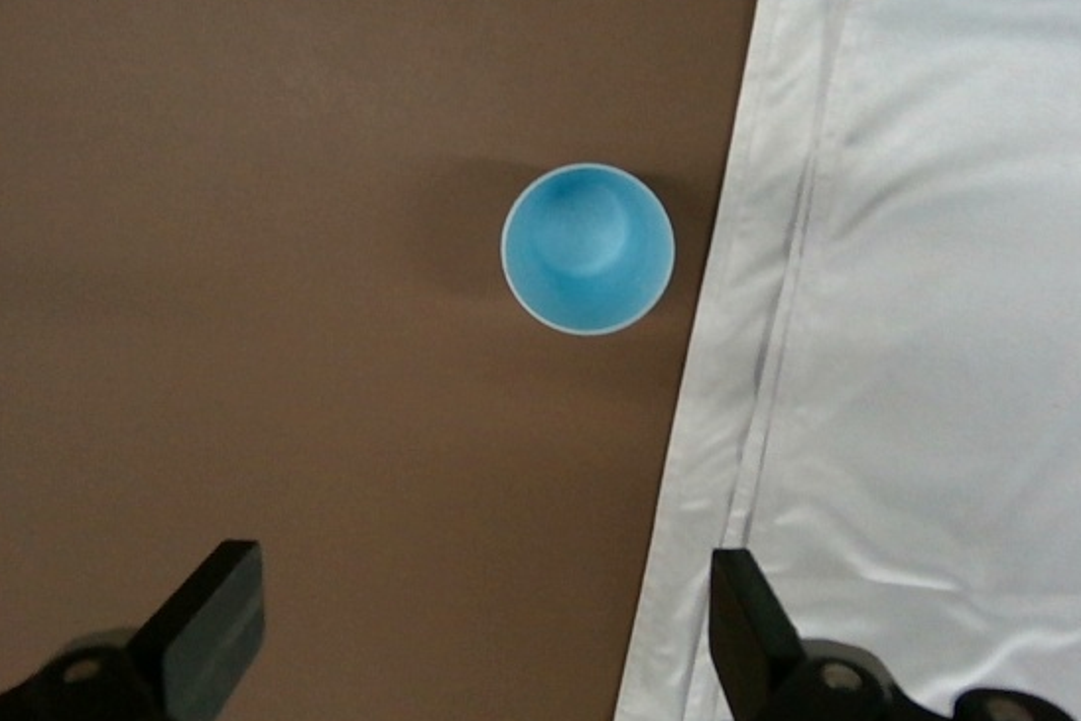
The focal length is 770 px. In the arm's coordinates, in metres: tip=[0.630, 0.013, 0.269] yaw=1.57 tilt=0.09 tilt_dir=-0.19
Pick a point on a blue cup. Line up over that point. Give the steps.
Blue cup: at (589, 251)
Going straight down, the gripper lands at: (525, 320)
Offset right in the picture ≈ 0.036 m
Offset up in the picture ≈ 0.039 m
Picture right, in the arm's axes = (cos(yaw), sin(yaw)) = (cos(1.57), sin(1.57)) = (0.001, 1.000)
Picture up, in the arm's axes = (-sin(yaw), cos(yaw)) = (-1.000, 0.001)
Move = offset right × picture right + offset up × picture up = 0.036 × (0.001, 1.000) + 0.039 × (-1.000, 0.001) = (-0.039, 0.036) m
Target = tip + move = (0.630, 0.013) + (-0.039, 0.036) = (0.591, 0.049) m
Length of the move = √((-0.039)² + 0.036²) = 0.053 m
Lined up already (within 0.02 m)? 0.053 ≥ 0.02, so no
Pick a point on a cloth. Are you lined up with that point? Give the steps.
Cloth: at (963, 345)
Going straight down, the gripper lands at: (525, 320)
Offset right in the picture ≈ 0.247 m
Offset up in the picture ≈ -0.019 m
Picture right, in the arm's axes = (cos(yaw), sin(yaw)) = (cos(1.57), sin(1.57)) = (0.001, 1.000)
Picture up, in the arm's axes = (-sin(yaw), cos(yaw)) = (-1.000, 0.001)
Move = offset right × picture right + offset up × picture up = 0.247 × (0.001, 1.000) + (-0.019) × (-1.000, 0.001) = (0.019, 0.247) m
Target = tip + move = (0.630, 0.013) + (0.019, 0.247) = (0.649, 0.260) m
Length of the move = √(0.019² + 0.247²) = 0.248 m
Lined up (within 0.02 m)? 0.248 ≥ 0.02, so no
